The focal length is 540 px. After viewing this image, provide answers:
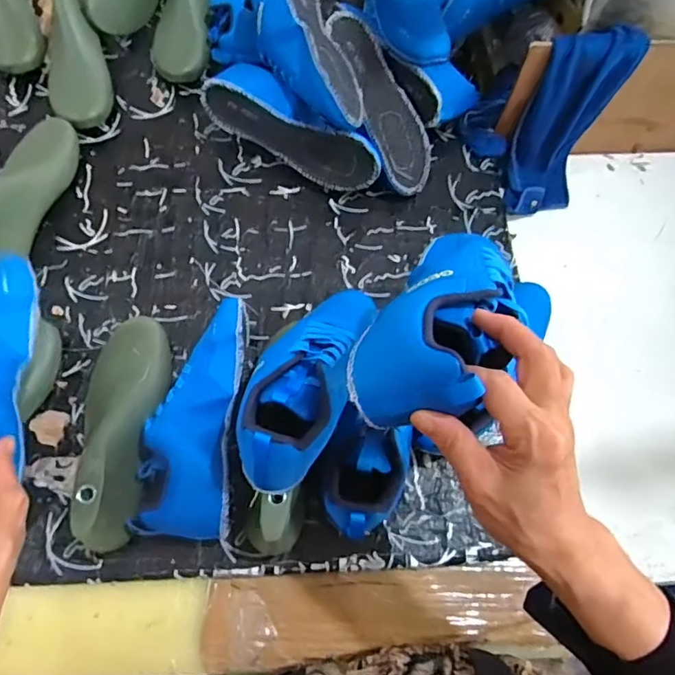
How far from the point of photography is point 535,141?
681mm

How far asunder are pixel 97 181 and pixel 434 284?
52.4 centimetres

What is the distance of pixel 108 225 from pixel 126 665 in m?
0.475

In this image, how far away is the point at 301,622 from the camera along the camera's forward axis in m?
0.511

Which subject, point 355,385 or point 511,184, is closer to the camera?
point 355,385

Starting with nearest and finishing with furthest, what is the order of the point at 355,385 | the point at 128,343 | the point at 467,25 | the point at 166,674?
the point at 355,385 < the point at 166,674 < the point at 128,343 < the point at 467,25

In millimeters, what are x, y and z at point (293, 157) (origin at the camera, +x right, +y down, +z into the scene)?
(-54, -221, 663)

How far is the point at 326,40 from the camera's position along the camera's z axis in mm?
638

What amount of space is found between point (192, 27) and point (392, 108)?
0.963ft

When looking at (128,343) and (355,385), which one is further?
(128,343)

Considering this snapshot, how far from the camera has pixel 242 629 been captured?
0.504 metres

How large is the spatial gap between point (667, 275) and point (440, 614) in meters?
0.505

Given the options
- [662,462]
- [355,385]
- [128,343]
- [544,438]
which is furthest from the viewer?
[662,462]

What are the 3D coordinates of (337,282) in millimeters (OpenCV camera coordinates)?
(0, -64, 632)

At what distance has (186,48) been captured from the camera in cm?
71.7

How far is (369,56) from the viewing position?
0.665m

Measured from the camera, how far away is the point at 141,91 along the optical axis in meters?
0.740

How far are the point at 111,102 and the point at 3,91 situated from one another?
0.161 m

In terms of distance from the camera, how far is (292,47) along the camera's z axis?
611 mm

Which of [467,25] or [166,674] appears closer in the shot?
[166,674]

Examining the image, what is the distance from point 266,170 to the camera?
2.261 feet

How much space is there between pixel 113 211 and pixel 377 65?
37.2 centimetres

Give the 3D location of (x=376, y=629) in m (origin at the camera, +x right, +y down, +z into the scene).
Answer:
(0.037, 0.280, 0.514)
